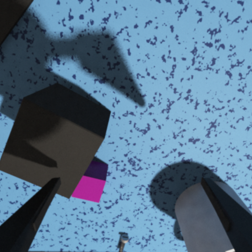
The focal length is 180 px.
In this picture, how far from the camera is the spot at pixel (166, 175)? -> About 229 mm.
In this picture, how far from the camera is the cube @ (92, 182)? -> About 195 mm.
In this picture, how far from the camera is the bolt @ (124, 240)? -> About 256 mm.
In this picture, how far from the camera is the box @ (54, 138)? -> About 134 mm.
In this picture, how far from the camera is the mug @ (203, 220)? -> About 190 mm.
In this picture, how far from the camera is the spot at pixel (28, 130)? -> About 131 mm.
